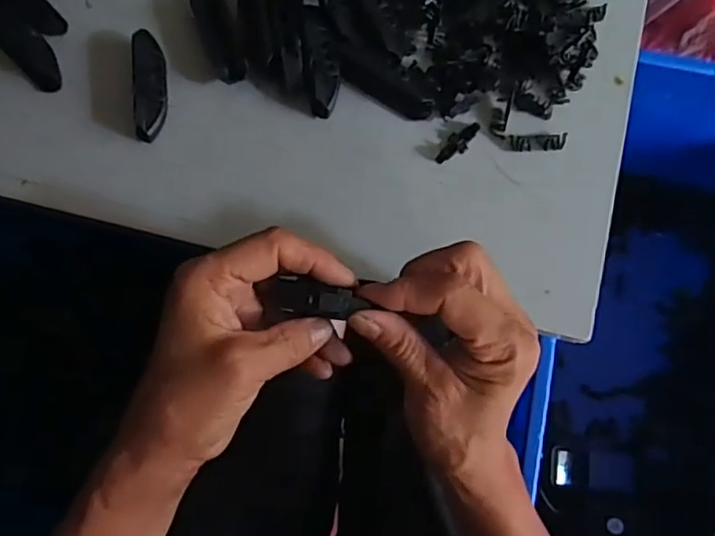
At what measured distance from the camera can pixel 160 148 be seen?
38.4 cm

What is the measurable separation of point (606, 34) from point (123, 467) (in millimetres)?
388

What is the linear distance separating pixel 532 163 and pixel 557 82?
5.9 cm

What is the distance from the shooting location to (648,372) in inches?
35.34

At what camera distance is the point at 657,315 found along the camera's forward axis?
2.998ft

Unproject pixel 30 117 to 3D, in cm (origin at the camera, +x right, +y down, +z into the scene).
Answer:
(-21.0, -9.6, 38.1)

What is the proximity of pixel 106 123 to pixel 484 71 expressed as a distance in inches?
9.78

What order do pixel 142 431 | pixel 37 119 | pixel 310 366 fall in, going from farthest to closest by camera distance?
1. pixel 37 119
2. pixel 310 366
3. pixel 142 431

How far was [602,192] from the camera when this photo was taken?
37.7 centimetres

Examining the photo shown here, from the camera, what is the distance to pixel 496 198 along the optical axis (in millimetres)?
377

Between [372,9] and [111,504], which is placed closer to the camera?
[111,504]

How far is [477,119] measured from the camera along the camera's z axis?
15.15 inches

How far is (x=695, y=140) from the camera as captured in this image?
768mm

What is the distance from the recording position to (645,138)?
0.776 m

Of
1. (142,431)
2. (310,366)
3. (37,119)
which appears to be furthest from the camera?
(37,119)

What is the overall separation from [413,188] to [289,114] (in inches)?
3.70

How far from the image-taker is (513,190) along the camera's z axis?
378mm

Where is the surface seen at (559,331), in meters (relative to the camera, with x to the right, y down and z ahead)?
(0.122, 0.038, 0.359)

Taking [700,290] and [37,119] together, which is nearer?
[37,119]

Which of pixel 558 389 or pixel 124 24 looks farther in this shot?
pixel 558 389

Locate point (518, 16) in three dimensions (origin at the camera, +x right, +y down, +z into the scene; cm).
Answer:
(10.5, -16.4, 38.8)

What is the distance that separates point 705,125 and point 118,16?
0.694 metres
